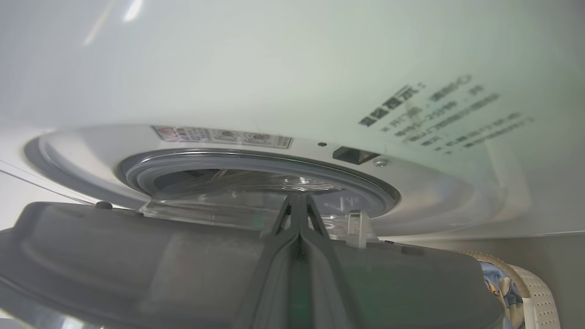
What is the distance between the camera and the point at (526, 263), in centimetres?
Maybe 36.1 cm.
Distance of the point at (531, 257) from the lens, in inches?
Maybe 14.0 in.
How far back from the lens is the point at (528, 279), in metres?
I'd estimate 0.330 m.
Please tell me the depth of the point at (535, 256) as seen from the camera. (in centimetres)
Roughly 35.2 cm from the viewpoint.
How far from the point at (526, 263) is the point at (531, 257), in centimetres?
It comes to 1.4 cm.
